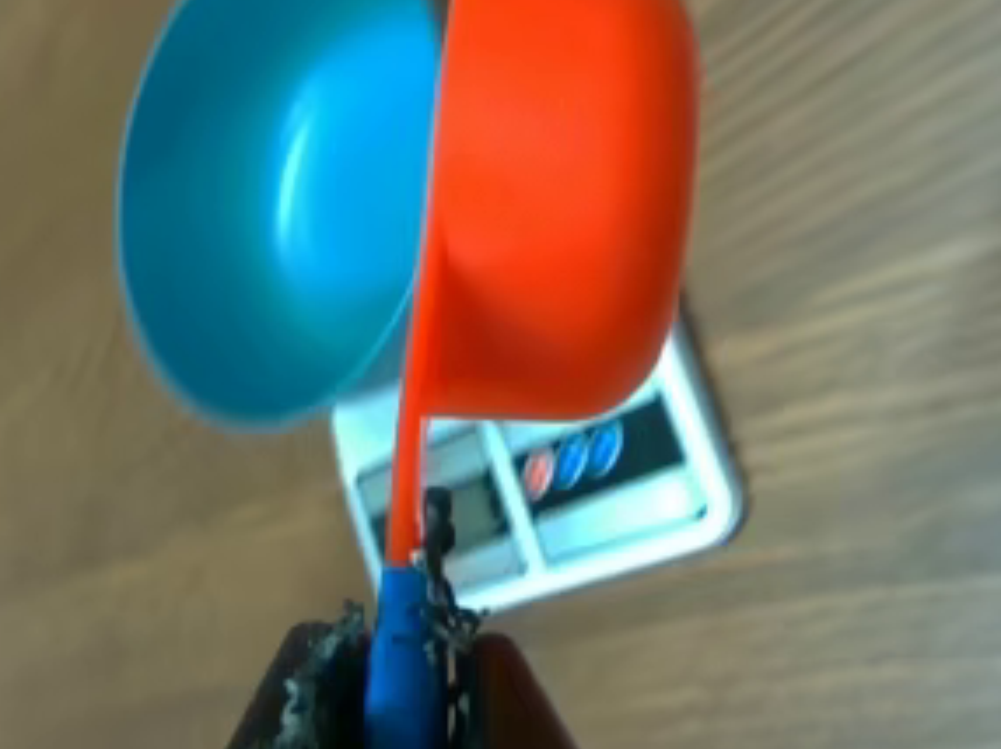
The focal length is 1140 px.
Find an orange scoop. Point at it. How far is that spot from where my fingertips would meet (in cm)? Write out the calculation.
Where the fingertips would meet: at (436, 692), depth ≈ 9.5 cm
Orange scoop: at (568, 54), depth ≈ 11.7 cm
Forward = object depth − fingertip depth = 11.7 − 9.5 = 2.2 cm
Right of the fingertips ≈ 1.4 cm
Down from the fingertips ≈ -5.8 cm
Distance = √(forward² + right² + down²) = √(2.2² + 1.4² + (-5.8)²) = 6.4 cm
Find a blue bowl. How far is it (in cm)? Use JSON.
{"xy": [281, 117], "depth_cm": 44.4}
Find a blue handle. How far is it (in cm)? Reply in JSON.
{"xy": [404, 722], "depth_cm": 7.5}
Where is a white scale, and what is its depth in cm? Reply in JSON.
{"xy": [600, 495], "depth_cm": 37.1}
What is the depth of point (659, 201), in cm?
11.7
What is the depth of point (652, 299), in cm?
11.8
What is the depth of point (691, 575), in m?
0.364
